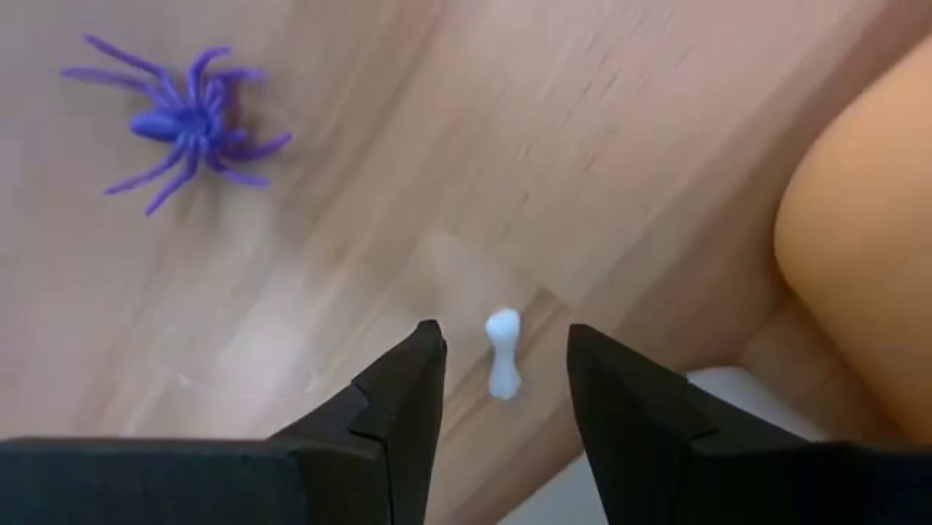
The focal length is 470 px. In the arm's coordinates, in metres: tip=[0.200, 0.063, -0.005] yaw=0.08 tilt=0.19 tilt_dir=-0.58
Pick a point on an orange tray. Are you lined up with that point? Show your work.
Orange tray: at (859, 277)
Spot straight below the gripper: (505, 329)
Gap right in the picture ≈ 0.065 m
Gap up in the picture ≈ 0.023 m
Picture right, in the arm's axes = (cos(yaw), sin(yaw)) = (cos(0.08), sin(0.08)) = (0.997, 0.080)
Picture up, in the arm's axes = (-sin(yaw), cos(yaw)) = (-0.080, 0.997)
Move = gap right · picture right + gap up · picture up = 0.065 · (0.997, 0.080) + 0.023 · (-0.080, 0.997) = (0.063, 0.028) m
Goal = tip + move = (0.200, 0.063) + (0.063, 0.028) = (0.263, 0.091) m
Length of the move = √(0.063² + 0.028²) = 0.069 m
Lined up (within 0.02 m)? 0.069 ≥ 0.02, so no
